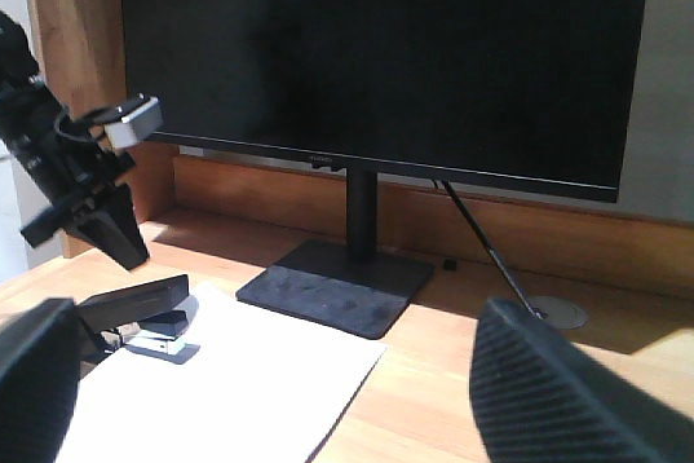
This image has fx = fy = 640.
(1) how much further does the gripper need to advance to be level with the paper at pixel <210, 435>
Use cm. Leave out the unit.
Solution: 28.5
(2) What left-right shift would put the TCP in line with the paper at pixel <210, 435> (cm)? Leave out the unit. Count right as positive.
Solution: -4.8
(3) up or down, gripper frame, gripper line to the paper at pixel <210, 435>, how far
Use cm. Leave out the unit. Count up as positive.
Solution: -28.1
